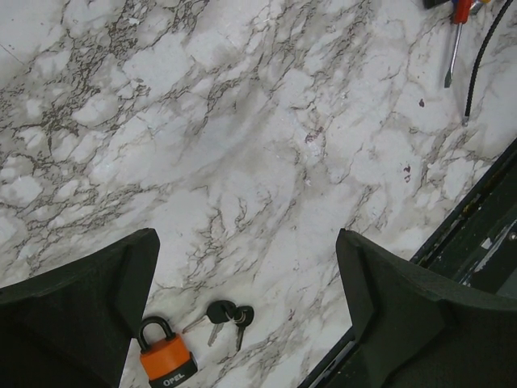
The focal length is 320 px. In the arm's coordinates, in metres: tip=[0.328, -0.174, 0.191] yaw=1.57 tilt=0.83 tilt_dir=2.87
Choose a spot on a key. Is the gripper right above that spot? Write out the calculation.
Key: pixel (245, 314)
Going straight down, the gripper lands at: (204, 202)
Gap right in the image ≈ 0.040 m
Gap up in the image ≈ -0.121 m
Image right, in the arm's axes = (cos(yaw), sin(yaw)) = (cos(1.57), sin(1.57)) = (0.001, 1.000)
Image up, in the arm's axes = (-sin(yaw), cos(yaw)) = (-1.000, 0.001)
Move = gap right × image right + gap up × image up = 0.040 × (0.001, 1.000) + (-0.121) × (-1.000, 0.001) = (0.121, 0.040) m
Goal = tip + move = (0.328, -0.174) + (0.121, 0.040) = (0.449, -0.134) m
Distance to move = √(0.121² + 0.040²) = 0.127 m
Lined up (within 0.02 m)? 0.127 ≥ 0.02, so no
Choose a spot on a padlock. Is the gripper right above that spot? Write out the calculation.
Padlock: pixel (167, 361)
Going straight down, the gripper lands at: (204, 202)
Gap right in the image ≈ -0.040 m
Gap up in the image ≈ -0.153 m
Image right, in the arm's axes = (cos(yaw), sin(yaw)) = (cos(1.57), sin(1.57)) = (0.001, 1.000)
Image up, in the arm's axes = (-sin(yaw), cos(yaw)) = (-1.000, 0.001)
Move = gap right × image right + gap up × image up = -0.040 × (0.001, 1.000) + (-0.153) × (-1.000, 0.001) = (0.153, -0.040) m
Goal = tip + move = (0.328, -0.174) + (0.153, -0.040) = (0.481, -0.214) m
Distance to move = √(0.153² + (-0.040)²) = 0.158 m
Lined up (within 0.02 m)? 0.158 ≥ 0.02, so no
